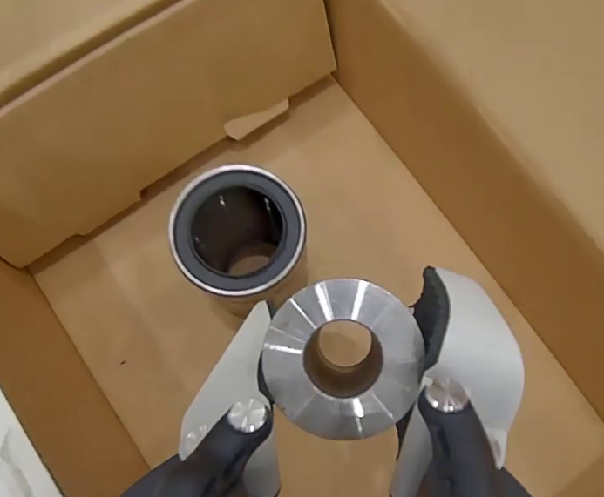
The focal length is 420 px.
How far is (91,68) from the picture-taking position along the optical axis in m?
0.19

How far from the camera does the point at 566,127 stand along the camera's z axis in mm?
150

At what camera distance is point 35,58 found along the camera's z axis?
187 mm

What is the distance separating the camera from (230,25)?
0.20 metres

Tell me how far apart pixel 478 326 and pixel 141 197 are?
0.652 feet

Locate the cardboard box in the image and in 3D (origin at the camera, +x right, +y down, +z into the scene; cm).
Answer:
[136, 332], at (-8.7, 4.4, 21.8)

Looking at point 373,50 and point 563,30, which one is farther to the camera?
point 373,50

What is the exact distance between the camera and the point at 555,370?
7.76 inches

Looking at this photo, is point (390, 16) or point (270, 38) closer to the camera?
point (390, 16)

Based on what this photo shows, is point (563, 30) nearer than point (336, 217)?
Yes

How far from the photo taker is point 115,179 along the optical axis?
0.721 ft

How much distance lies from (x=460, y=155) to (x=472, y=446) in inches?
5.63

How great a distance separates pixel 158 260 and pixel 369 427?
165mm

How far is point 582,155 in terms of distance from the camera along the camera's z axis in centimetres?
14.8

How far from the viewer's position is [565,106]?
0.15m

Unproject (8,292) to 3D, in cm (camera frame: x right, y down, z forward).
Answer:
(-13.5, 2.1, 19.6)

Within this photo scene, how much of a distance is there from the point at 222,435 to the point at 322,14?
0.21 meters

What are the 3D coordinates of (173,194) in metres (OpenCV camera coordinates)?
(-0.070, -0.028, 0.238)

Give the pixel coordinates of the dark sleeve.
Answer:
(238, 241)
